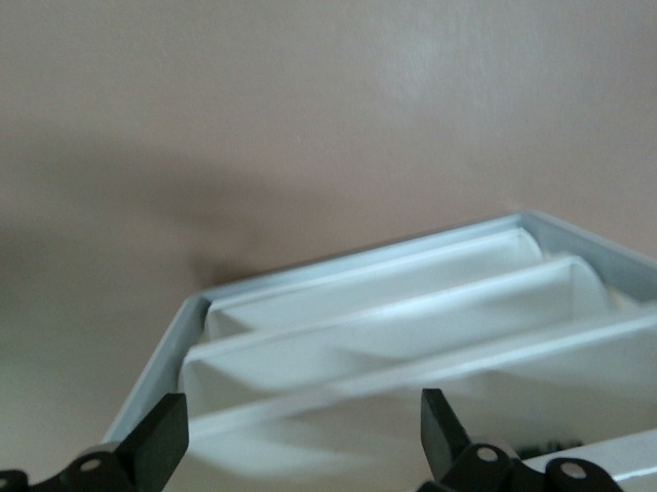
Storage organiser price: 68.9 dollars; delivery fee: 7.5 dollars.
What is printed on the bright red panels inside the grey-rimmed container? The panels inside the container are white, not bright red, and no printing is visible on them.
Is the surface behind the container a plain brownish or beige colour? Yes, the surface behind it is a plain brownish-beige.
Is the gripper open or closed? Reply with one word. Open
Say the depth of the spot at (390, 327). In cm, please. around 23.8 cm
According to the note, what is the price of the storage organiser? 68.9 dollars
